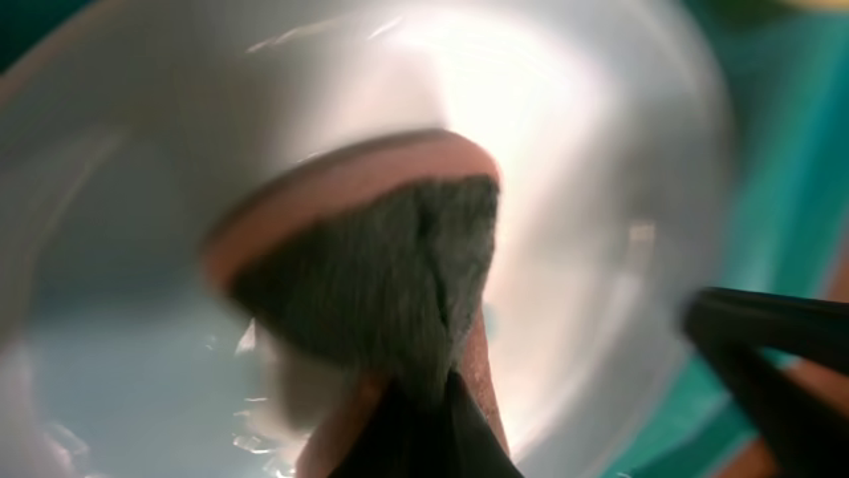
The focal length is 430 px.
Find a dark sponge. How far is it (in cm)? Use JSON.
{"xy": [364, 287], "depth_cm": 9.2}
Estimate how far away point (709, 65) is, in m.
0.121
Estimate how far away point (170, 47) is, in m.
0.072
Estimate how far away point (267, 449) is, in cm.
11.3
